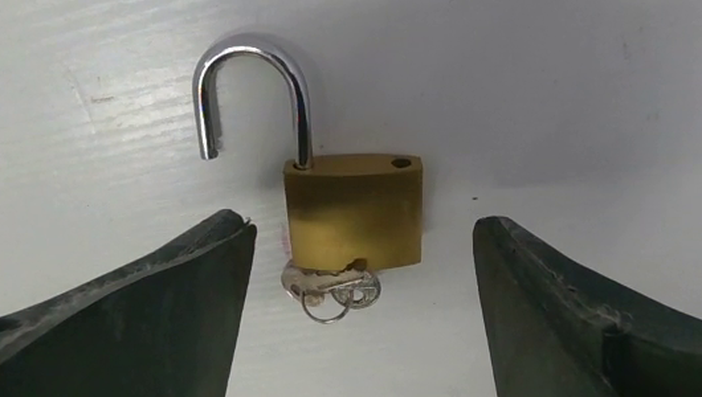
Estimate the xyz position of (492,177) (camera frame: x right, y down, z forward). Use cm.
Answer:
(4.1, -0.6, 16.5)

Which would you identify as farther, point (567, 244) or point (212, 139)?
point (567, 244)

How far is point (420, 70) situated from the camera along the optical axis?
0.147 meters

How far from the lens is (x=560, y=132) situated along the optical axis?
6.20 inches

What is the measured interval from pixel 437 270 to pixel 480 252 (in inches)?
1.51

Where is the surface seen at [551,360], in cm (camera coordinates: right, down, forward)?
(3.2, 2.5, 9.1)

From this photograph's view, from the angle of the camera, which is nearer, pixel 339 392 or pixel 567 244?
pixel 567 244

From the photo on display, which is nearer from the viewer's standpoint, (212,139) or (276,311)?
(212,139)

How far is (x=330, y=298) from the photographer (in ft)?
0.607

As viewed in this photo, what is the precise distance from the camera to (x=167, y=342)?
9.4 centimetres

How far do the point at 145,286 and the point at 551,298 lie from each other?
0.211 feet

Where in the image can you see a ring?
(334, 290)

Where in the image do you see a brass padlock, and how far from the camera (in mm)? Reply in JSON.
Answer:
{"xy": [354, 211], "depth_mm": 159}

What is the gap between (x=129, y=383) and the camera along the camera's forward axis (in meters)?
0.079

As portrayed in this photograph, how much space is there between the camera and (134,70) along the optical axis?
146mm

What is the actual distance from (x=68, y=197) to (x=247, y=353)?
7.8cm

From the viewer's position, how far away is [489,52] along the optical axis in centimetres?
14.4

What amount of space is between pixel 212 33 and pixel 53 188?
0.067 m

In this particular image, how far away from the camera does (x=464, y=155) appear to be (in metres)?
0.161
